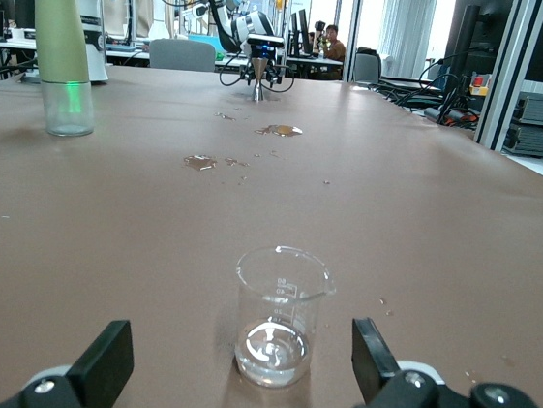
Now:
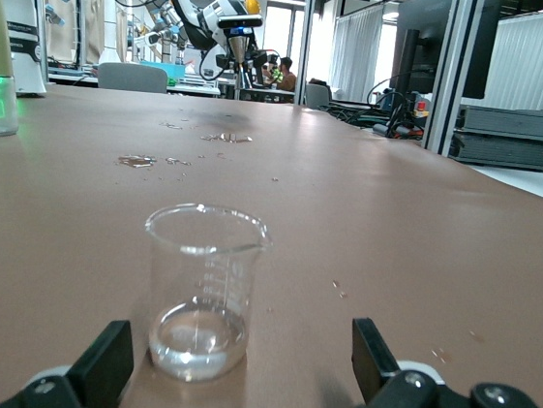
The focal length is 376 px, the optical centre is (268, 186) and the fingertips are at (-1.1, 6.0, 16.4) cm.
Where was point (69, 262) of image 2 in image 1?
[159, 272]
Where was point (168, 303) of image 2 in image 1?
[249, 322]
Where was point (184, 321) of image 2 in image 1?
[261, 338]
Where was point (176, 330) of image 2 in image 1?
[256, 346]
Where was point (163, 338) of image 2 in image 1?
[246, 352]
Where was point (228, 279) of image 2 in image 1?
[296, 305]
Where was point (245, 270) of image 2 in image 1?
[311, 304]
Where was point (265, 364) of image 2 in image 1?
[324, 375]
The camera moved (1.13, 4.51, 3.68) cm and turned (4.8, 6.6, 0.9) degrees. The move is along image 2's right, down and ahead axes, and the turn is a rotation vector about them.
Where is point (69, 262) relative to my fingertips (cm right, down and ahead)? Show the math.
In image 1: (159, 272)
Lens distortion: small
Without the rotation = (159, 272) rotated by (-4.8, -6.6, -0.9) degrees = (109, 313)
Disparity in y = 313 - 262 = 51 px
Pixels from centre = 313 - 186 = 127 px
Depth = (focal length × move down - pixels from centre × move ahead) / disparity = (376 × 4.51 - 127 × 3.68) / 51 = (1695.76 - 467.36) / 51 = 1228.4 / 51 = 24.1 cm
Right of the camera = (x - centre x) × depth / focal length = (69 - 268) × 24.1 / 376 = -12.8 cm
Down from the camera = (y - centre y) × depth / focal length = (262 - 186) × 24.1 / 376 = 4.9 cm
From the fingertips = (right, down, depth) - fingertips = (-12.8, 4.9, 24.1) - (-1.1, 6.0, 16.4) = (-11.7, -1.1, 7.7) cm
Between the fingers? no
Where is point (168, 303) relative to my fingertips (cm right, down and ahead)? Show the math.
In image 1: (249, 322)
Lens distortion: small
Without the rotation = (249, 322) rotated by (-4.8, -6.6, -0.9) degrees = (206, 361)
Disparity in y = 361 - 303 = 58 px
Pixels from centre = 361 - 186 = 175 px
Depth = (focal length × move down - pixels from centre × move ahead) / disparity = (376 × 4.51 - 175 × 3.68) / 58 = (1695.76 - 644) / 58 = 1051.76 / 58 = 18.1 cm
Right of the camera = (x - centre x) × depth / focal length = (168 - 268) × 18.1 / 376 = -4.8 cm
Down from the camera = (y - centre y) × depth / focal length = (303 - 186) × 18.1 / 376 = 5.6 cm
From the fingertips = (right, down, depth) - fingertips = (-4.8, 5.6, 18.1) - (-1.1, 6.0, 16.4) = (-3.7, -0.4, 1.7) cm
Between the fingers? no
